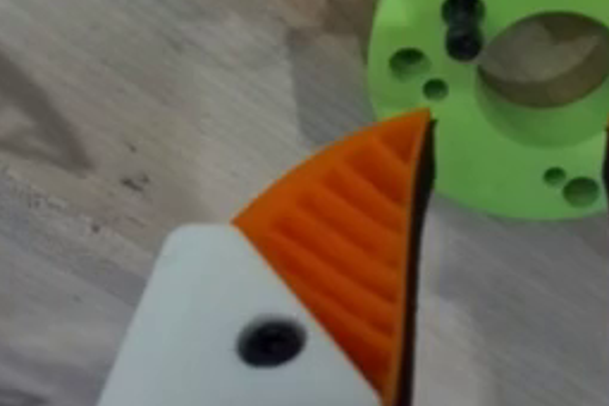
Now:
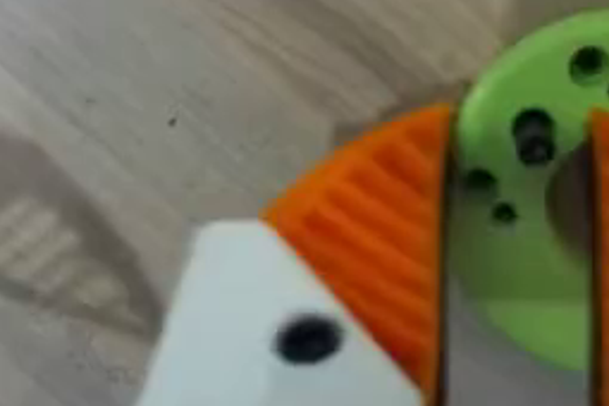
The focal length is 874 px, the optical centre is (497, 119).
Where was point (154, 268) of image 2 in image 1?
[63, 103]
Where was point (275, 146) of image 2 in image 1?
out of view
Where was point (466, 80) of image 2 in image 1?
out of view
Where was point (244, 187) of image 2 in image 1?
[154, 30]
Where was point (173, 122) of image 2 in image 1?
out of view
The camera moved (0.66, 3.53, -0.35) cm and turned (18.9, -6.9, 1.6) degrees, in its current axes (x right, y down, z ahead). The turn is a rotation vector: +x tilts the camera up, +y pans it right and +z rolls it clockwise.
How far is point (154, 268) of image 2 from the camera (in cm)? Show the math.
Match in image 1: (63, 103)
Lens distortion: small
Corrected for the turn = (63, 103) rotated by (-18.9, 6.9, -1.6) degrees = (174, 405)
Parallax in y = 405 - 268 = 137 px
Pixels from centre = 405 - 119 = 286 px
Depth = (focal length · move down - pixels from centre · move ahead) / parallax = (874 · 3.53 - 286 · (-0.35)) / 137 = (3085.22 - (-100.1)) / 137 = 3185.32 / 137 = 23.3 cm
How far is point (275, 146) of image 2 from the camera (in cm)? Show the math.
Match in image 1: out of view, so can't triangulate
Depth ≈ 22.2 cm
